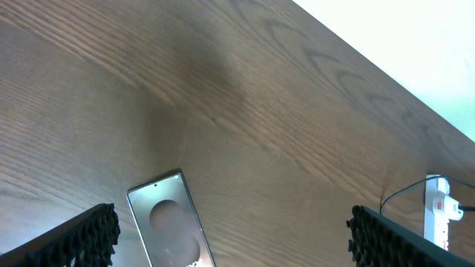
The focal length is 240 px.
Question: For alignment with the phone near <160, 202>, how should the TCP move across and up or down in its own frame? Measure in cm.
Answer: left: 11.1 and down: 16.6

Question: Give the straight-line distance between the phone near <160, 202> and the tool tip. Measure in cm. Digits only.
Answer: 27.7

